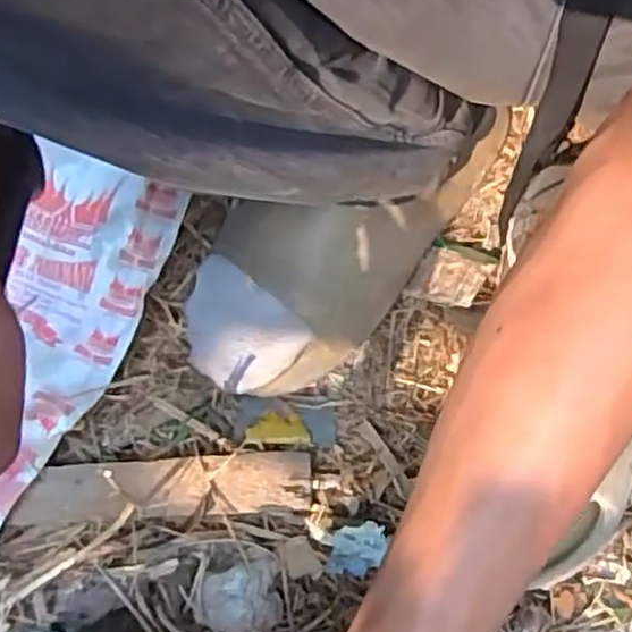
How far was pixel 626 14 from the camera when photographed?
337mm

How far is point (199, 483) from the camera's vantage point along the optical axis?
44.5 cm

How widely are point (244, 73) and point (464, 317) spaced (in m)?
0.227

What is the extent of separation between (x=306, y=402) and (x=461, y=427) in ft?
0.699

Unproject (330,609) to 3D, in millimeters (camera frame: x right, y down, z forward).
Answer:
(8, 159, 395)

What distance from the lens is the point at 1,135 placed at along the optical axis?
1.241 feet

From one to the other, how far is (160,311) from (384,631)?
0.298 m

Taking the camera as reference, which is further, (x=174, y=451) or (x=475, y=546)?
(x=174, y=451)

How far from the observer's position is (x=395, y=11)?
333 mm

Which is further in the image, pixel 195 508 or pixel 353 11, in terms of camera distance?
pixel 195 508

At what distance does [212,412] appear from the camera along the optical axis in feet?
1.563

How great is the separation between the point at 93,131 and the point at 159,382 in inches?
8.93

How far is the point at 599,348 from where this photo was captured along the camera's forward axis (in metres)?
0.254

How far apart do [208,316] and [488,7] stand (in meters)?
0.237

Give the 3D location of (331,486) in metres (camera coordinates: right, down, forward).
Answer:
(0.011, 0.101, 0.439)

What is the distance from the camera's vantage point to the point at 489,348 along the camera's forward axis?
277 millimetres

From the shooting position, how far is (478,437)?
10.48 inches

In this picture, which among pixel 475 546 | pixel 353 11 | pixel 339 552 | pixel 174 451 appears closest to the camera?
pixel 475 546

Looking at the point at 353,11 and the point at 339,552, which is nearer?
the point at 353,11

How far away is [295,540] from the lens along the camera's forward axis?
428 mm

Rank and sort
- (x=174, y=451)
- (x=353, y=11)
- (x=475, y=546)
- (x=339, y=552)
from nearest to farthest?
(x=475, y=546) → (x=353, y=11) → (x=339, y=552) → (x=174, y=451)

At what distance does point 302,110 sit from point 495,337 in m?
0.153

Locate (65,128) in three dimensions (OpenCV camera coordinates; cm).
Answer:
(-8.2, -6.1, 28.5)
